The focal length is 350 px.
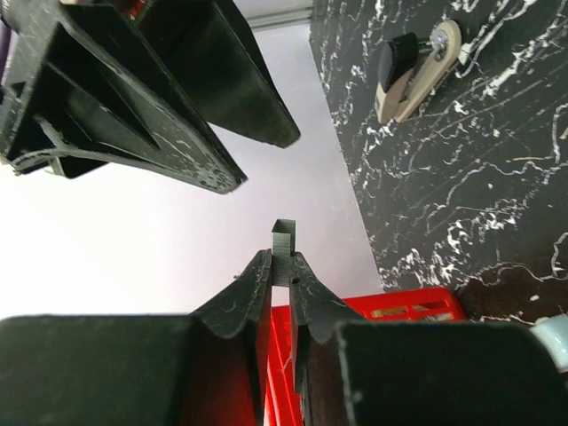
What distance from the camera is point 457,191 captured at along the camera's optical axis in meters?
0.37

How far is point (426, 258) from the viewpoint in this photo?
474mm

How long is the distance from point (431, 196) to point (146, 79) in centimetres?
38.1

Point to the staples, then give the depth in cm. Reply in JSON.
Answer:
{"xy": [284, 238], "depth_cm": 13.6}

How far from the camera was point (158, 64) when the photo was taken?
0.12 m

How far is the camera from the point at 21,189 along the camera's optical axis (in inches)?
28.23

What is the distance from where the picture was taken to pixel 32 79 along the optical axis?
12.8 cm

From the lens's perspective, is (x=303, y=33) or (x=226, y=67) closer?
(x=226, y=67)

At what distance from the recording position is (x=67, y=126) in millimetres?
151

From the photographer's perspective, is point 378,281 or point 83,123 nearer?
point 83,123

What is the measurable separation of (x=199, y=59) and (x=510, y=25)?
0.23 meters

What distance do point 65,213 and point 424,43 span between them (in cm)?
72.0

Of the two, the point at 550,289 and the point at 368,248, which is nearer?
the point at 550,289

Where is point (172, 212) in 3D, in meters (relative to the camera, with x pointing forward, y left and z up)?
(0.722, 0.235, 0.008)

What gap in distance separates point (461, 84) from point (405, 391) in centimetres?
35.8

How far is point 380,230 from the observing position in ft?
2.08

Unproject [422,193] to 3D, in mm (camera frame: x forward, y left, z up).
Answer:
(445, -176, 30)

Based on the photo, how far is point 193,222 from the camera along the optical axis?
2.360 ft
